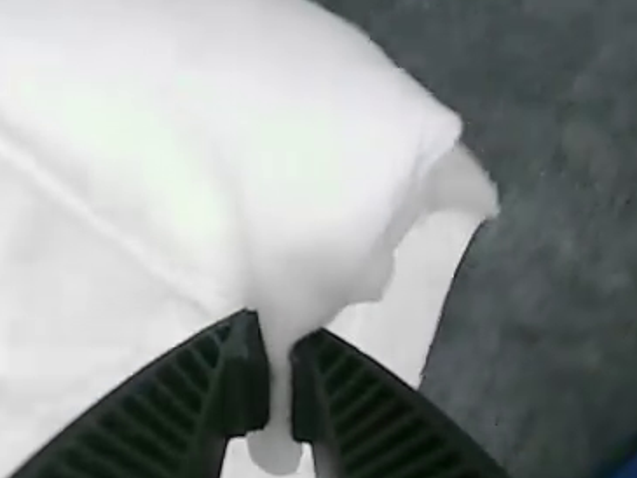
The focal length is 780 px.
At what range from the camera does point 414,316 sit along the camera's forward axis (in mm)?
229

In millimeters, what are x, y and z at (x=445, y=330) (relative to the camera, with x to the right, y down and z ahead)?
(40, 29, 246)

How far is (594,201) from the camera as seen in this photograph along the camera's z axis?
24.1cm

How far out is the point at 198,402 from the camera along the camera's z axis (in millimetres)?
110

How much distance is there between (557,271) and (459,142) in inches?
2.03

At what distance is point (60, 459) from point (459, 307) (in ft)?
0.548

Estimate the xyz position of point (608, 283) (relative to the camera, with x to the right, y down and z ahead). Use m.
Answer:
(0.091, 0.014, 0.246)

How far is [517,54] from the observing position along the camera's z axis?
23.0cm

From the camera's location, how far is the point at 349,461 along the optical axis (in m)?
0.099

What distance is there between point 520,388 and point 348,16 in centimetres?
12.8

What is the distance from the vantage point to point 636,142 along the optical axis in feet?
0.780

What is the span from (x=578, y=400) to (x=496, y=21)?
122mm

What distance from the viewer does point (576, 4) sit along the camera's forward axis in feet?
0.748

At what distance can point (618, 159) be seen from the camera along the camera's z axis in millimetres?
238

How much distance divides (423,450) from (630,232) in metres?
0.168

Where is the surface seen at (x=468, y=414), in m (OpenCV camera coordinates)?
(0.048, 0.056, 0.253)

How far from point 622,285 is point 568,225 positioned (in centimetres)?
2.7

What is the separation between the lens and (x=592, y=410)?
25.5cm
